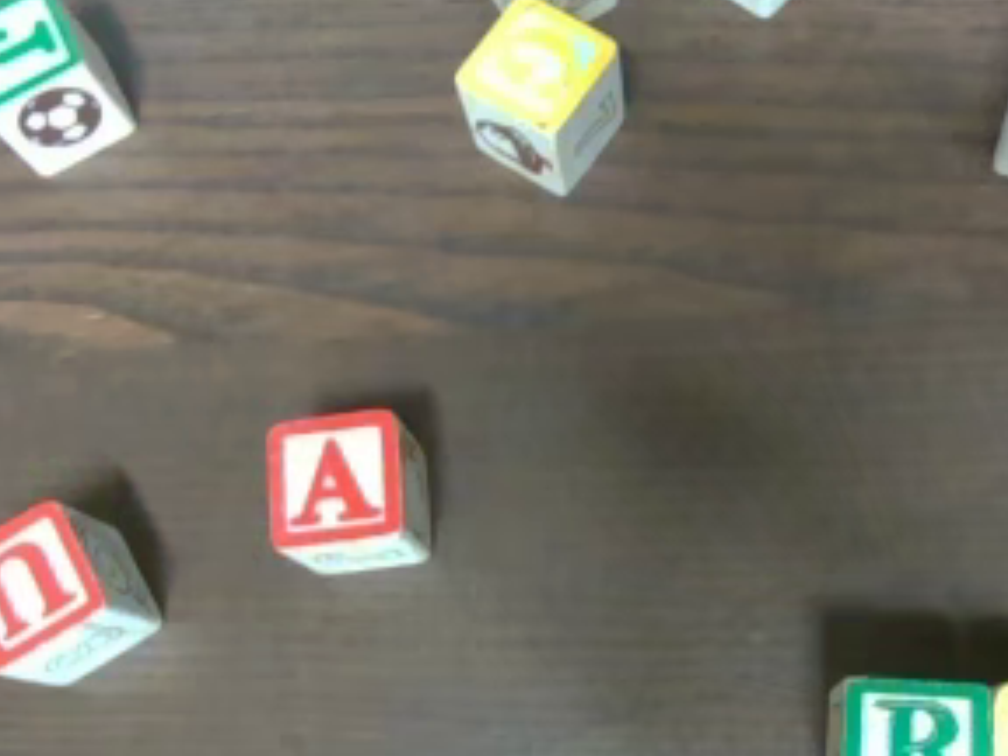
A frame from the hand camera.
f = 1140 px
1. the yellow cube how wide
Tell me briefly.
About 0.042 m.
